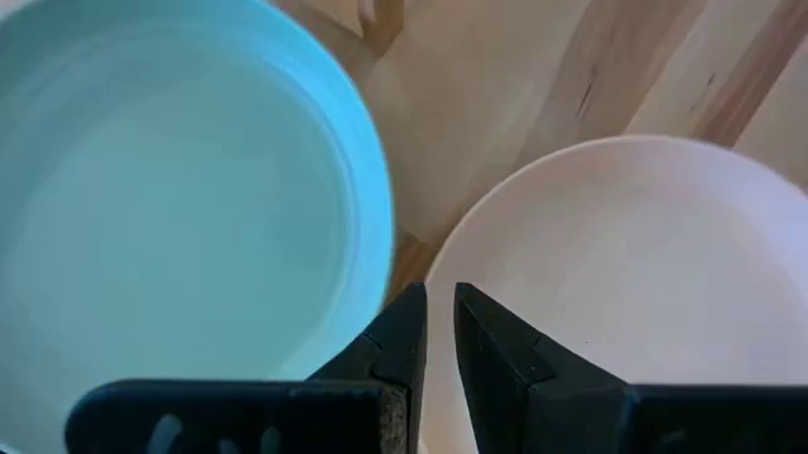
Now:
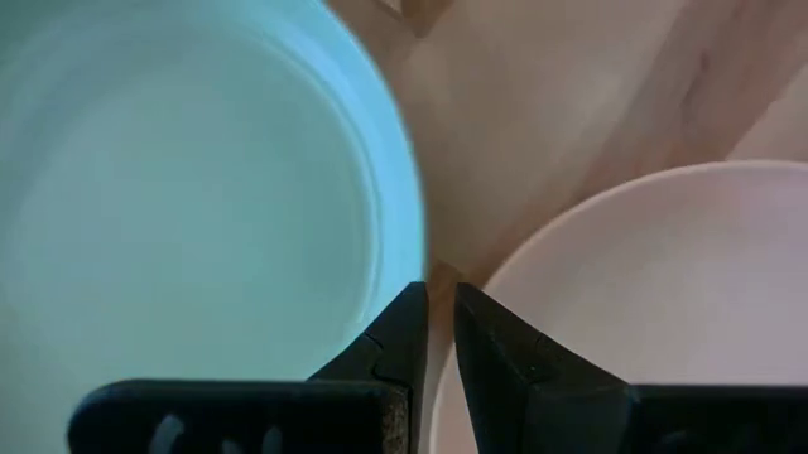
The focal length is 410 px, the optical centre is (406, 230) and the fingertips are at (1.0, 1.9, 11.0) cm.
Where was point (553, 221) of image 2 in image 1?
[491, 190]
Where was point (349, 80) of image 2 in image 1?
[329, 91]
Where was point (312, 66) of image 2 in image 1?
[297, 81]
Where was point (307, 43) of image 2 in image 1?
[293, 63]
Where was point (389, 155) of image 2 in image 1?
[361, 148]
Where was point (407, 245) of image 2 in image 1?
[379, 225]
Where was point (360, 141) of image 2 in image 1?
[337, 140]
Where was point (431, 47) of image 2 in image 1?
[388, 64]
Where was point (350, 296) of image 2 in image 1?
[331, 273]
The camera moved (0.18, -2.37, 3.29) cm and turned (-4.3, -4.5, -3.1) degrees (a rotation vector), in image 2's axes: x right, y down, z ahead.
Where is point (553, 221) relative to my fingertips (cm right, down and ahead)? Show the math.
Match in image 1: (491, 190)
Lens distortion: small
Corrected for the turn = (491, 190) rotated by (4.3, 4.5, 3.1) degrees = (529, 163)
Parallax in y = 163 − 221 = -58 px
Pixels from centre = 163 − 230 = -67 px
Depth = (focal length × move down − pixels from centre × move ahead) ÷ parallax = (410 × (-2.37) − (-67) × 3.29) ÷ (-58) = (-971.7 − (-220.43)) ÷ (-58) = -751.27 ÷ (-58) = 13.0 cm
Right of the camera = (x − centre x) × depth ÷ focal length = (553 − 406) × 13.0 ÷ 410 = 4.7 cm
Down from the camera = (y − centre y) × depth ÷ focal length = (221 − 230) × 13.0 ÷ 410 = -0.3 cm
Offset = (right, down, depth) − fingertips = (4.7, -0.3, 13.0) − (1.0, 1.9, 11.0) = (3.7, -2.2, 2.0) cm
If I closed now, would that point be between the fingertips? no
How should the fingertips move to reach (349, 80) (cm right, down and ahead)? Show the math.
Match in image 1: (329, 91)
Lens distortion: small
Corrected for the turn = (329, 91) rotated by (4.3, 4.5, 3.1) degrees = (369, 54)
Parallax in y = 54 − 80 = -26 px
Pixels from centre = 54 − 230 = -176 px
Depth = (focal length × move down − pixels from centre × move ahead) ÷ parallax = (410 × (-2.37) − (-176) × 3.29) ÷ (-26) = (-971.7 − (-579.04)) ÷ (-26) = -392.66 ÷ (-26) = 15.1 cm
Right of the camera = (x − centre x) × depth ÷ focal length = (349 − 406) × 15.1 ÷ 410 = -2.1 cm
Down from the camera = (y − centre y) × depth ÷ focal length = (80 − 230) × 15.1 ÷ 410 = -5.5 cm
Offset = (right, down, depth) − fingertips = (-2.1, -5.5, 15.1) − (1.0, 1.9, 11.0) = (-3.1, -7.4, 4.1) cm
If I closed now, would that point be between the fingertips? no
